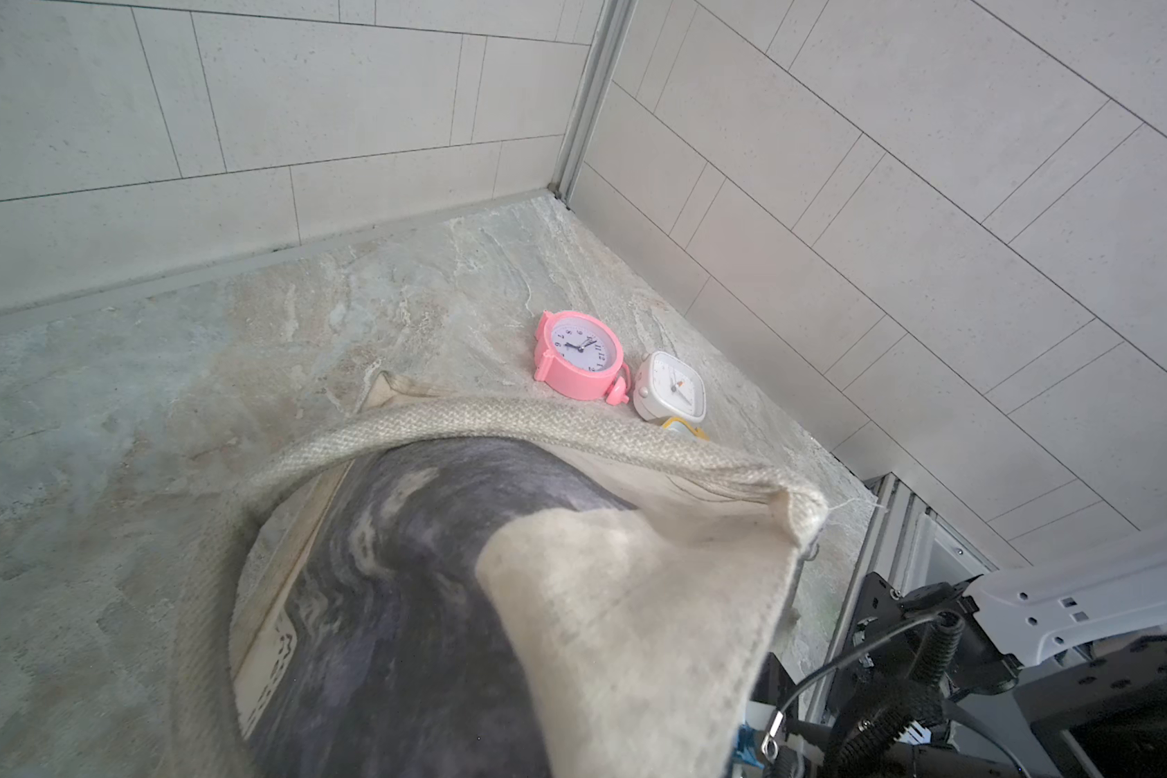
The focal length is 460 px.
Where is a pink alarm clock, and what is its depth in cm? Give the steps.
Position in the image: (576, 354)
Opposite edges: (534, 349), (623, 362)
Size in pixels = sqrt((623 - 534)**2 + (362 - 349)**2) = 90 px
Physical size ~ 10.8 cm
Distance from the camera = focal length * physical size / size in pixels = 460 * 10.8 / 90 = 55.2 cm
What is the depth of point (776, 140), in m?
0.61
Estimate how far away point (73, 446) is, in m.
0.34
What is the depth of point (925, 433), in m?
0.66
